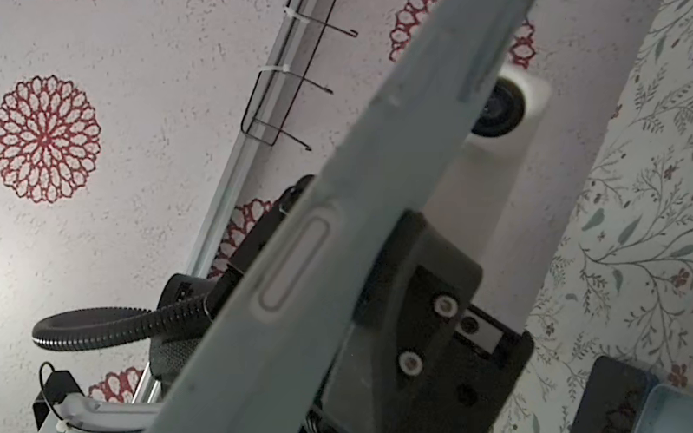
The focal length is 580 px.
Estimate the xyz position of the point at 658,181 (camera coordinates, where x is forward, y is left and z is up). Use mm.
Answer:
(646, -265, 35)

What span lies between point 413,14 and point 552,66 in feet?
0.575

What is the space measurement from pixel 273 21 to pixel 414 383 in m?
0.641

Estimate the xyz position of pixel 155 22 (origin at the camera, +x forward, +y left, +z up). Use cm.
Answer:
(74.4, 25.5, 24.9)

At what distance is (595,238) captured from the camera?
2.300ft

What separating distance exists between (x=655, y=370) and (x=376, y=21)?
1.494ft

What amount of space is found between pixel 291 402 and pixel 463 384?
0.394 ft

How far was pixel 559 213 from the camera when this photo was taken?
0.831 metres

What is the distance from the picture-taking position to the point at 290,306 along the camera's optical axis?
96 mm

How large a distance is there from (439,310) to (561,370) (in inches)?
19.80

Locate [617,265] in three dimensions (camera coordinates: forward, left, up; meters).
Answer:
(0.652, -0.232, -0.037)

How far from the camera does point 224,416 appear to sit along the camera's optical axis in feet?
0.297

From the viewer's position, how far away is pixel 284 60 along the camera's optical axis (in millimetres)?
754

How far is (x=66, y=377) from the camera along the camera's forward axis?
1.442ft

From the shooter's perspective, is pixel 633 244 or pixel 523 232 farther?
pixel 523 232

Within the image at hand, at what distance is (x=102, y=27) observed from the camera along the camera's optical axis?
73.4 cm

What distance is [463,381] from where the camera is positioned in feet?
0.727

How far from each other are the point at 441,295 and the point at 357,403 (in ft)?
0.139

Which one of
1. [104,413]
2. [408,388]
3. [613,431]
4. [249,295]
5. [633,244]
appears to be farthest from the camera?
[633,244]

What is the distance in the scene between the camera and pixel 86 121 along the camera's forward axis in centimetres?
74.1

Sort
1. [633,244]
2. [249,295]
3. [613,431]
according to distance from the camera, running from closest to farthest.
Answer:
1. [249,295]
2. [613,431]
3. [633,244]

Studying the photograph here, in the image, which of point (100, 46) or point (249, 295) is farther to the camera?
point (100, 46)

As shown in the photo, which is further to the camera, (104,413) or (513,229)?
(513,229)
